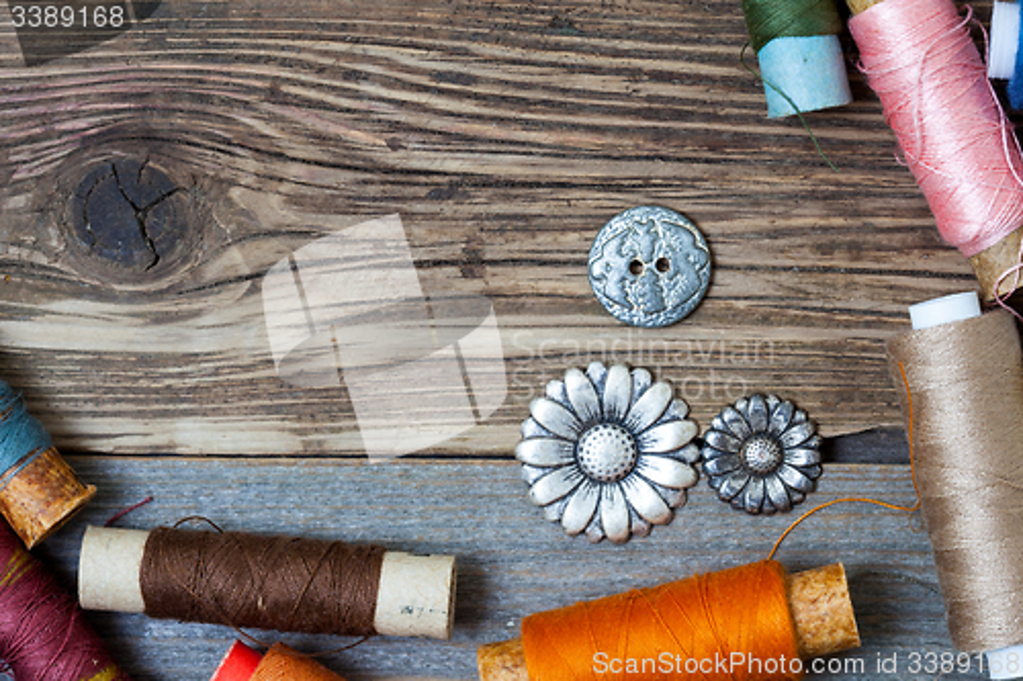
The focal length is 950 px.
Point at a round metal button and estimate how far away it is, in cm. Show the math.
Position in the image: (649, 266)
Opposite edges: (590, 258), (708, 275)
Apparent span = √((708 - 590)² + (275 - 258)²) = 119 px
Real span ≈ 2.1 cm
Depth = focal length · real span / apparent span = 950 · 2.1 / 119 = 16.8 cm
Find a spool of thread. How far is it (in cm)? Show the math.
Position in the image: (267, 581)
Opposite edges: (78, 569), (451, 598)
Apparent span = √((451 - 78)² + (598 - 569)²) = 374 px
Real span ≈ 6.3 cm
Depth = focal length · real span / apparent span = 950 · 6.3 / 374 = 16.0 cm
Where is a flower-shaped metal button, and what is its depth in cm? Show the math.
Position in the image: (608, 452)
Opposite edges: (530, 412), (684, 491)
Apparent span = √((684 - 530)² + (491 - 412)²) = 173 px
Real span ≈ 3.1 cm
Depth = focal length · real span / apparent span = 950 · 3.1 / 173 = 17.0 cm
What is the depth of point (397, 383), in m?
0.170
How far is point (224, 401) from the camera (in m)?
0.171
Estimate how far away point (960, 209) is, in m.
0.157
